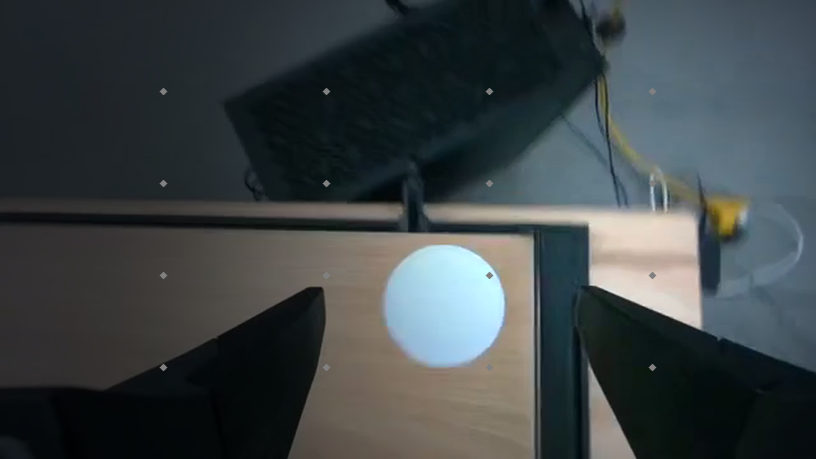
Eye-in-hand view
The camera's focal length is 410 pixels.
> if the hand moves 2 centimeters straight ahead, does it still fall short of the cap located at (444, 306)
Yes
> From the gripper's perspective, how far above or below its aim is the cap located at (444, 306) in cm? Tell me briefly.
2.2 centimeters down in the tool frame.
